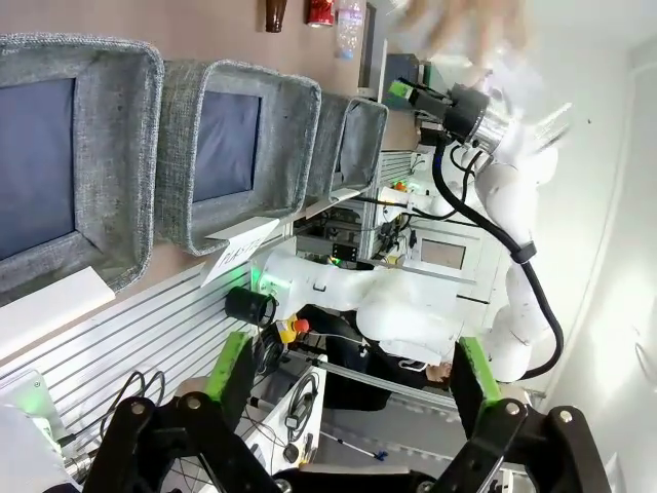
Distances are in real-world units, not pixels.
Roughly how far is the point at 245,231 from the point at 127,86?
0.26m

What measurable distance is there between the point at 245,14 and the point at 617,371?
3.00 m

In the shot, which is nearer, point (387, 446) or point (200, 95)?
point (200, 95)

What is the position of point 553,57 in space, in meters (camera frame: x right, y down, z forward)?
(1.827, -1.580, 2.333)

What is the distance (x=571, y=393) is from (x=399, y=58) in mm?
2937

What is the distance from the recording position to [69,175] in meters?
0.30

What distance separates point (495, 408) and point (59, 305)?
330 millimetres

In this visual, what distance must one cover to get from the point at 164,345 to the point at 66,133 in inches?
20.35

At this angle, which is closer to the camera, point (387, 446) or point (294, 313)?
point (294, 313)

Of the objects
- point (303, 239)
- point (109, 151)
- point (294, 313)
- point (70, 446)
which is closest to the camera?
point (109, 151)

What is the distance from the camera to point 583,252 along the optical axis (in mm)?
2609

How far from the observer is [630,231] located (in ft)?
7.11

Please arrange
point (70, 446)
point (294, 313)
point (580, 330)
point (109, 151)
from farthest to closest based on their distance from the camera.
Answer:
point (580, 330) > point (294, 313) > point (70, 446) > point (109, 151)

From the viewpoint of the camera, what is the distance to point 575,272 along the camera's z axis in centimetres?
268.4

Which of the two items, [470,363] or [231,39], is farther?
[231,39]

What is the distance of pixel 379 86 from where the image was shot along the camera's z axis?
1644mm

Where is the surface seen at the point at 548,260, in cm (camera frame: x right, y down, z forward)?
(187.1, 7.1, 278.8)

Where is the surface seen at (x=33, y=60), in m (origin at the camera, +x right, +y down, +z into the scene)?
(-0.252, -0.164, 0.213)

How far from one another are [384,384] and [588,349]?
2.43 metres

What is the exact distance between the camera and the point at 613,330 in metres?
2.21

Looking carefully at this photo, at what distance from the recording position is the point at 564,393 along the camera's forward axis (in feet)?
8.81

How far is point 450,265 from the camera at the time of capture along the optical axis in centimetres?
259.0

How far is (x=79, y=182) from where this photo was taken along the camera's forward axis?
31.3 centimetres
